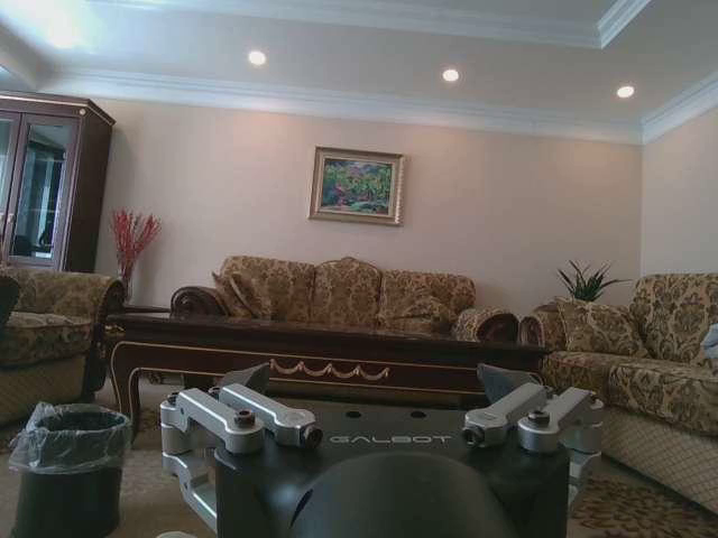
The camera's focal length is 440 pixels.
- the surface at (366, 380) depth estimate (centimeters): 163.8
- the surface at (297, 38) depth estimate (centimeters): 308.5
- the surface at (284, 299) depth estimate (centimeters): 331.4
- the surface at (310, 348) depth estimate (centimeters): 163.7
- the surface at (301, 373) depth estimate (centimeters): 163.2
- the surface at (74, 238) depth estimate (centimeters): 334.3
